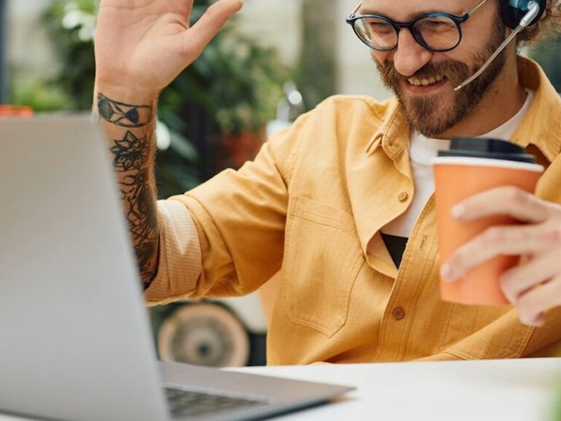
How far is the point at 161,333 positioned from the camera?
4354 mm

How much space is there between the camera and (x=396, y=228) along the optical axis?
1.56 metres

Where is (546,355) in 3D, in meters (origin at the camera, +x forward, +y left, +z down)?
(1.42, -0.33, 0.18)

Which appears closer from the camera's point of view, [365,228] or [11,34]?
[365,228]

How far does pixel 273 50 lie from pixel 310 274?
12.8 ft

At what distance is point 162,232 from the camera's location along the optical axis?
63.6 inches

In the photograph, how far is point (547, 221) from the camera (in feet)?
3.35

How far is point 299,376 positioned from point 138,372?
0.34 metres

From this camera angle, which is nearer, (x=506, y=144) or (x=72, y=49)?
(x=506, y=144)

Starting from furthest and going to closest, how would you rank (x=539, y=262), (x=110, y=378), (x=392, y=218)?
1. (x=392, y=218)
2. (x=539, y=262)
3. (x=110, y=378)

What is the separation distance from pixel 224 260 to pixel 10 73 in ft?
14.0

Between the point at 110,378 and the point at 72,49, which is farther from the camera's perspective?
the point at 72,49

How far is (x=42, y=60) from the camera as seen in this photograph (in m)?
5.66

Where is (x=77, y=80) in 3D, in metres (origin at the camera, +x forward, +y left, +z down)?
(5.25, 0.95, -0.61)

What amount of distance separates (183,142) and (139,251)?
11.1 feet

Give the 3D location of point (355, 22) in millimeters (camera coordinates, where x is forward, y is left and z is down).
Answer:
(1565, -106, -265)

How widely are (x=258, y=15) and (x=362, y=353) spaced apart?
4070mm

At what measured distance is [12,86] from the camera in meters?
5.67

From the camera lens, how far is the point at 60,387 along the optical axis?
90 cm

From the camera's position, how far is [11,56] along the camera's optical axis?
18.7 ft

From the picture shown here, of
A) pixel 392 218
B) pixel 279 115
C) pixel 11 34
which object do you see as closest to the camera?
pixel 392 218

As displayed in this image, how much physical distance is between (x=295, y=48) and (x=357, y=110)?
3711 mm

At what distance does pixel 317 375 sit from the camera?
1143 millimetres
